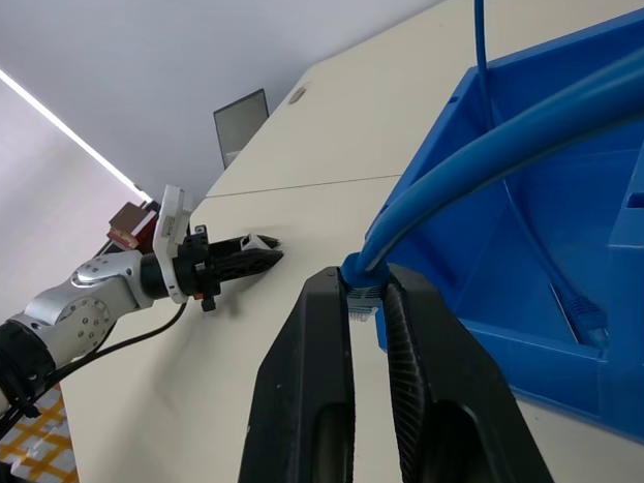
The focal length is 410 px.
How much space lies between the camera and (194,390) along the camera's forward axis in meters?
0.357

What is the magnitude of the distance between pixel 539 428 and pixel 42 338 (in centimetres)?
35.6

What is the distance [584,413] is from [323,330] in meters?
0.147

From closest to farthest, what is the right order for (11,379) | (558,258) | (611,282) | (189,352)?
(611,282), (558,258), (11,379), (189,352)

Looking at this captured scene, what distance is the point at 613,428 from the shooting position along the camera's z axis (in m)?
0.156

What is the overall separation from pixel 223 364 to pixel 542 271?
0.264 metres

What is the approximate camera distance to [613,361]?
0.136 meters

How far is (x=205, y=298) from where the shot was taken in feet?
1.334

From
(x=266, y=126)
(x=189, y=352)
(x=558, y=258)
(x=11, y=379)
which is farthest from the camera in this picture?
(x=266, y=126)

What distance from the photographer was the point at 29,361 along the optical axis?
12.34 inches

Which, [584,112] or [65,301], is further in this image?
[65,301]

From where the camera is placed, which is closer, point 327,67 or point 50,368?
point 50,368

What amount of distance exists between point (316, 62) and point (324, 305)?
90.2 centimetres

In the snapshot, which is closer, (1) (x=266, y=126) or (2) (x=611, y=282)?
(2) (x=611, y=282)

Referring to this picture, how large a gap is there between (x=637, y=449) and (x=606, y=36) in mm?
187

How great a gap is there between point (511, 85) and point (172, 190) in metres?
0.293

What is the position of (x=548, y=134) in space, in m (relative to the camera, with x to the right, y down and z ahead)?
(0.029, -0.014, 0.051)

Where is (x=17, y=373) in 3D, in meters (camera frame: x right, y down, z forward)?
(-0.235, 0.102, 0.306)

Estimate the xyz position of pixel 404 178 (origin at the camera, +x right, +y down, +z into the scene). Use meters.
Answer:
(0.045, -0.035, 0.224)

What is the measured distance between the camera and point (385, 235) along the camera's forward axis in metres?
0.070

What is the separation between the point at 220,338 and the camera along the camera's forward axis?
386 millimetres

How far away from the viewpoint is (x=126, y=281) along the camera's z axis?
39.3cm

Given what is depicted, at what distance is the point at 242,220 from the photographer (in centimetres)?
55.0
